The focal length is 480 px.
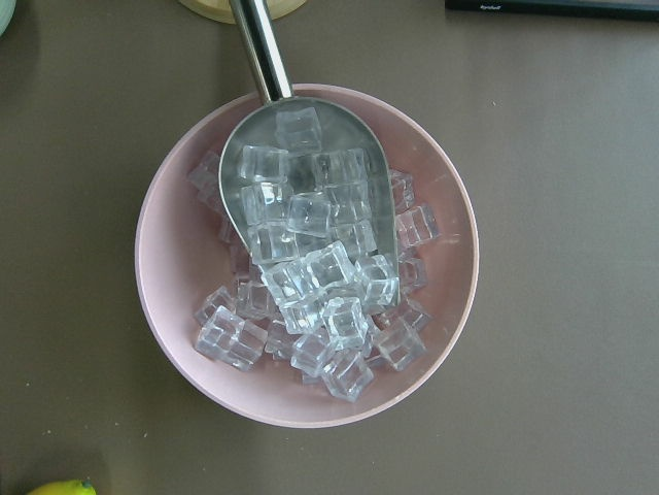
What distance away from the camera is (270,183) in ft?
0.941

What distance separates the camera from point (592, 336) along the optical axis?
38.4cm

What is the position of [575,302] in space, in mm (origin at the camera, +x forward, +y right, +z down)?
(384, 197, 46)

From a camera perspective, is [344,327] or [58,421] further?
[58,421]

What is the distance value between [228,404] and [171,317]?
6.4 cm

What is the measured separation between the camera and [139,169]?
370 millimetres

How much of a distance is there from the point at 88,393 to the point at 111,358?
0.032 m

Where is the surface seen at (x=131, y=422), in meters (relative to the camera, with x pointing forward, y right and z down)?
(0.367, -0.154, 0.136)

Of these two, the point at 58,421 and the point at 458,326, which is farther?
the point at 58,421

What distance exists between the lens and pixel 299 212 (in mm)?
287

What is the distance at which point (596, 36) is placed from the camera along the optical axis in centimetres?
38.7

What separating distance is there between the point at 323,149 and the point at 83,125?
8.18 inches

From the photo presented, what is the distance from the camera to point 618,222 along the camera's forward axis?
38.6 centimetres

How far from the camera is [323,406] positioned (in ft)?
0.969

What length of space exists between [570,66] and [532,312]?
0.202 meters

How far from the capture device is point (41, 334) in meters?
0.365

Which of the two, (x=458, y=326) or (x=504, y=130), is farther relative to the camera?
(x=504, y=130)

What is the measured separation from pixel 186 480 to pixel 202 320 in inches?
5.67

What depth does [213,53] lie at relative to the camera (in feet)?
1.225

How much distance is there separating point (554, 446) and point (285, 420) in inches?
9.39

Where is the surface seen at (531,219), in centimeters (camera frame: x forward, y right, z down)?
(38.3, 16.1, -2.2)
